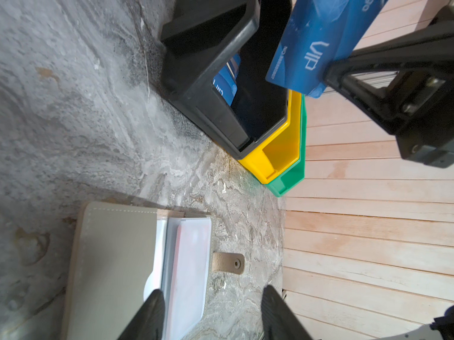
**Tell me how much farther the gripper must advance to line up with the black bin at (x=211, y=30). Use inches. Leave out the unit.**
4.0

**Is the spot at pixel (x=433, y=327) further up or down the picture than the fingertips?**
down

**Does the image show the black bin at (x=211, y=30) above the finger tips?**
yes

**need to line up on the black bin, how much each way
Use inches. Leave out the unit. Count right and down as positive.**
[0.1, -4.5]

